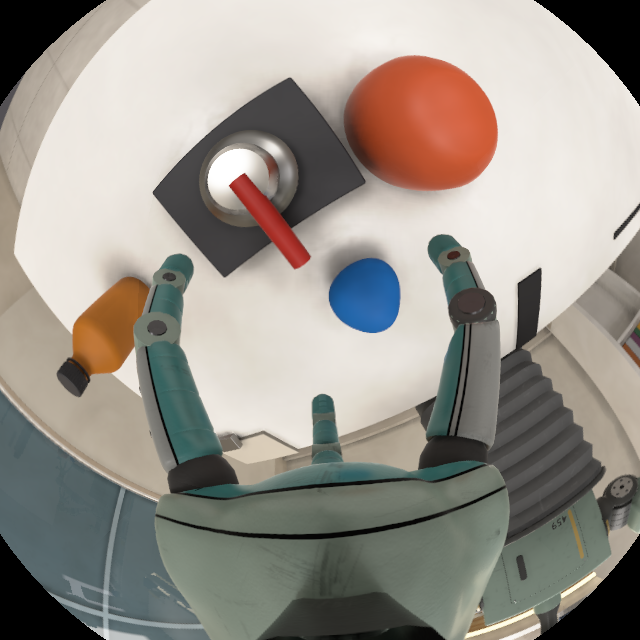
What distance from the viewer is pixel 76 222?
16.2 centimetres

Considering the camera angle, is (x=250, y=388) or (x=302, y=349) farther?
(x=250, y=388)

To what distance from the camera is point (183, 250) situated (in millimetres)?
212

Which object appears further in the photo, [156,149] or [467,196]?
[467,196]

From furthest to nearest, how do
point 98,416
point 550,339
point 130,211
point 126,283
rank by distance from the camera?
point 550,339, point 98,416, point 126,283, point 130,211

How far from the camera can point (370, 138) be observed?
4.94 inches

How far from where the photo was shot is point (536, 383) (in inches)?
11.37

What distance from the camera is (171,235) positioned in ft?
0.658

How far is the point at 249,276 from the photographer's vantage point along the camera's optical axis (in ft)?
0.778

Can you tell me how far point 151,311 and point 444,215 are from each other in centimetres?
26.1

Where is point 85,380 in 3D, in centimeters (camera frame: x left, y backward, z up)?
(21.8, -13.1, -5.6)

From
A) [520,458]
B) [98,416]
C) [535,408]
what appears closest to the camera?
[520,458]

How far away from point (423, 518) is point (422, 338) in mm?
312

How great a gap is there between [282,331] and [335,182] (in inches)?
7.19

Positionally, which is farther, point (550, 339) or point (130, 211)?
point (550, 339)

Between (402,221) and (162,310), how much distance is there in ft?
0.724

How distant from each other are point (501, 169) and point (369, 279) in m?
0.219

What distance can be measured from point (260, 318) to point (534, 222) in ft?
1.297

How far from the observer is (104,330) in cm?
15.4

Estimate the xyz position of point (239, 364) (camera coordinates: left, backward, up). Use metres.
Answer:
(0.114, -0.312, -0.063)

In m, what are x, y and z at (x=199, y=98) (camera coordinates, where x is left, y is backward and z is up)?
(0.112, -0.123, 0.205)

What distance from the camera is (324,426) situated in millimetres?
146

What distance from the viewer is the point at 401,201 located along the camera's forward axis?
19.9 centimetres
